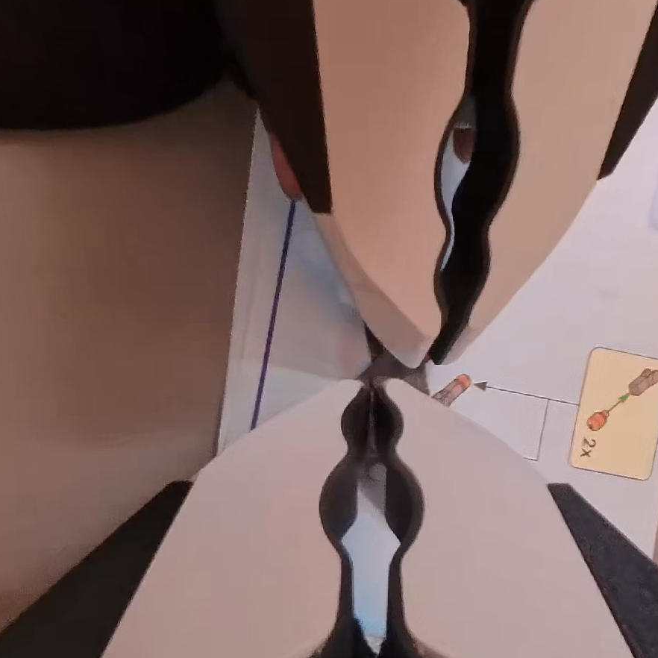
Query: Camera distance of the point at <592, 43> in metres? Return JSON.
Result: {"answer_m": 0.113}
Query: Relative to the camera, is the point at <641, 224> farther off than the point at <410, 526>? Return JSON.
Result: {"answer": true}
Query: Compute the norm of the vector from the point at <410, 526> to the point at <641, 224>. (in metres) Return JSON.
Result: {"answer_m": 0.128}
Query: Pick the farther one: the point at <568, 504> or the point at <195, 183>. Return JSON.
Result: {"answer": "point at <195, 183>"}
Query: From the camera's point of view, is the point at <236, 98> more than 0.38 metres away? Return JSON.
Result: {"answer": false}
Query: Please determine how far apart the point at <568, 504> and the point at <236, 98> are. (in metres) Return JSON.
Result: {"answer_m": 0.138}
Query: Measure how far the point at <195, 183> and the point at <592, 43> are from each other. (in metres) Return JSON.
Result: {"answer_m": 0.103}
